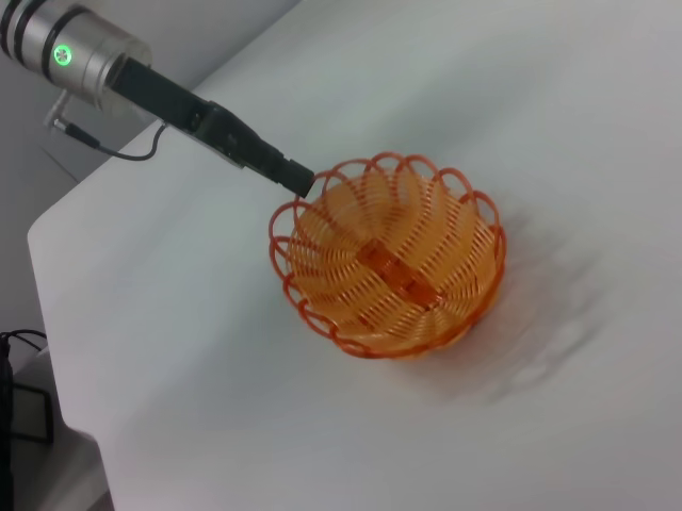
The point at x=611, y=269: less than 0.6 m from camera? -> Yes.
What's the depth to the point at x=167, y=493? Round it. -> 0.40 m.
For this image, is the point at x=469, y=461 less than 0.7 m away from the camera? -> Yes.
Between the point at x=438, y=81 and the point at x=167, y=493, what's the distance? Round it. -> 0.38 m.
